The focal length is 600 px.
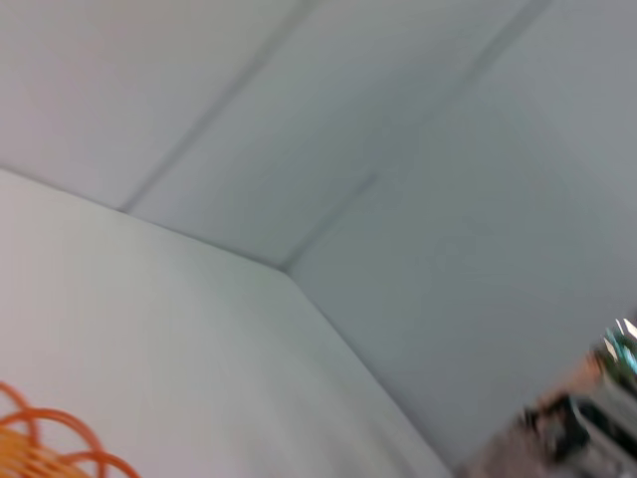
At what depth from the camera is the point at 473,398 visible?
32.20 inches

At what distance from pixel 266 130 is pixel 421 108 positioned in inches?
10.99

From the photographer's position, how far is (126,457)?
341mm

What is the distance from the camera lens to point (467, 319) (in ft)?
2.73

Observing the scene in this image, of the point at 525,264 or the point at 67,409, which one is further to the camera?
the point at 525,264

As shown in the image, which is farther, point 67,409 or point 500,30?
point 500,30

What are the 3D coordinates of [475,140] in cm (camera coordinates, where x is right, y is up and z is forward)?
(22.7, 14.0, 84.6)

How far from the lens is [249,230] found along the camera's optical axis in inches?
30.87

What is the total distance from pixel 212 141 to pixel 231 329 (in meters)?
0.19

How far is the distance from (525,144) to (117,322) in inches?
23.61

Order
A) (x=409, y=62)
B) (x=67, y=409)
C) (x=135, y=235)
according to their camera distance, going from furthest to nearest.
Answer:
1. (x=409, y=62)
2. (x=135, y=235)
3. (x=67, y=409)

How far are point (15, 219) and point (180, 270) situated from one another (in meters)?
0.19

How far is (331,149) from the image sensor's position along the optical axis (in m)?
0.77

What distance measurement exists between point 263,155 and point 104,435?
40.5 cm

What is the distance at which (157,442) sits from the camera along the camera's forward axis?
1.218 feet

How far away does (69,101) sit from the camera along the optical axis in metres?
0.48

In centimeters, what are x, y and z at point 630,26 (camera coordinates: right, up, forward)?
(40.9, 27.7, 78.6)

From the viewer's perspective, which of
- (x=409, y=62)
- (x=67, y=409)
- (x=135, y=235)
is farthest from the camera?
(x=409, y=62)

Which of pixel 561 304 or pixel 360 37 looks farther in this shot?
pixel 561 304

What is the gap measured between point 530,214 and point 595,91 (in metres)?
0.18

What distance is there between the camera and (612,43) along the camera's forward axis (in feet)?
2.60

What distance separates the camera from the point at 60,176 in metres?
0.53

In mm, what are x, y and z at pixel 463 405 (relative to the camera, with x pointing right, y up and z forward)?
(204, -221, 821)
